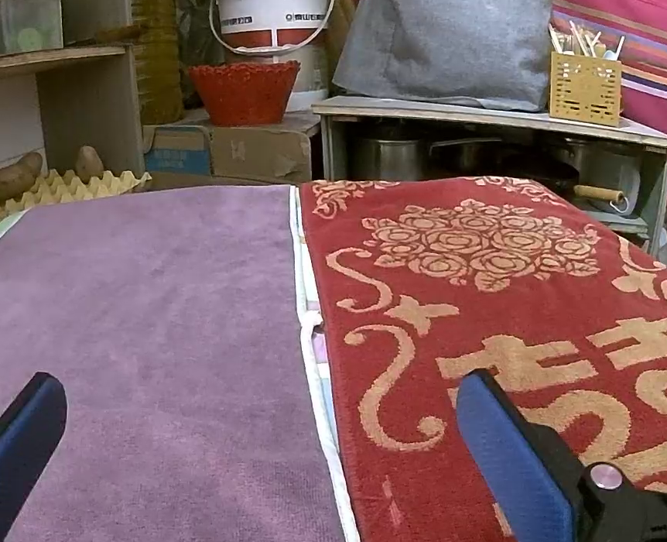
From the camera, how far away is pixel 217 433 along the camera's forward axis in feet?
0.730

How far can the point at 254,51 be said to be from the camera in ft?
3.351

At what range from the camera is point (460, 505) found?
0.184m

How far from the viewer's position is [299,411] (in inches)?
9.51

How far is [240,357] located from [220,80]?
0.739 meters

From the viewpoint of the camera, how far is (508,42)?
850 mm

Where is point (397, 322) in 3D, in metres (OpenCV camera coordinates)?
(0.043, 0.034, 0.319)

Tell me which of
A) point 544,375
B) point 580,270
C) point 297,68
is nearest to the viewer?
point 544,375

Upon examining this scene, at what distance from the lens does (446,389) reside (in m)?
0.256

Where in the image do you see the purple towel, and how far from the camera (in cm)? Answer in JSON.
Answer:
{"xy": [135, 370], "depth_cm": 26.5}

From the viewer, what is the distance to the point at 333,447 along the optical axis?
0.717 ft

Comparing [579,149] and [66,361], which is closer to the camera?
[66,361]

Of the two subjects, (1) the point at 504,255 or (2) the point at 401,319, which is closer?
(2) the point at 401,319

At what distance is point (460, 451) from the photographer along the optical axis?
0.214m

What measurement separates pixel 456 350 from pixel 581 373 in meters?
0.082

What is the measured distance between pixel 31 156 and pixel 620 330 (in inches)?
39.37

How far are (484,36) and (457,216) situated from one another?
57.5 cm

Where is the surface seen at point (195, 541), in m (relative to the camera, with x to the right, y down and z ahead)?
(-0.051, 0.110, 0.165)
